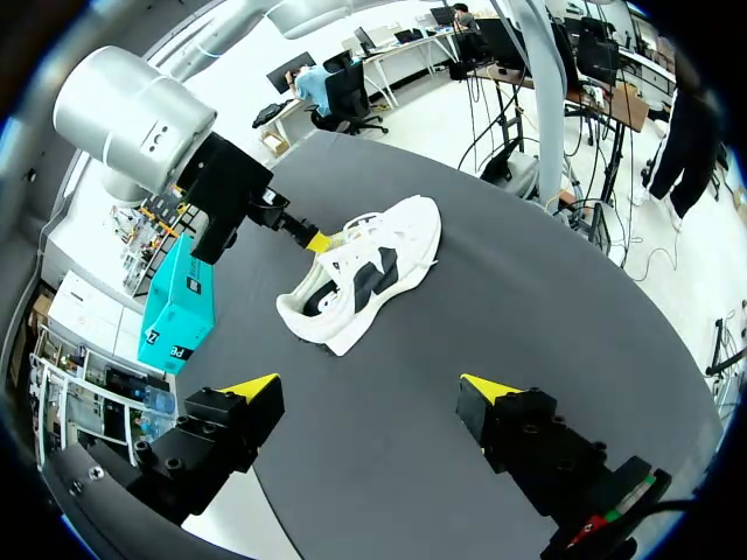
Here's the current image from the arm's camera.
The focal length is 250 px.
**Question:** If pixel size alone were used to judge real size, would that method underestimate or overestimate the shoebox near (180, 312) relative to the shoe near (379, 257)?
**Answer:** underestimate

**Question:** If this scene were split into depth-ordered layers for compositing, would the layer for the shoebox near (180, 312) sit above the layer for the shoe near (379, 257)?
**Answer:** no

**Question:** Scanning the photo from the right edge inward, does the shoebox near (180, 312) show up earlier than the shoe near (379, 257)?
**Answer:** no

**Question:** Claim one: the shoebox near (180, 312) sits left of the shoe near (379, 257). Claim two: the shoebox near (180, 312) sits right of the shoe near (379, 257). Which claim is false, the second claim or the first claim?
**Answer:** the second claim

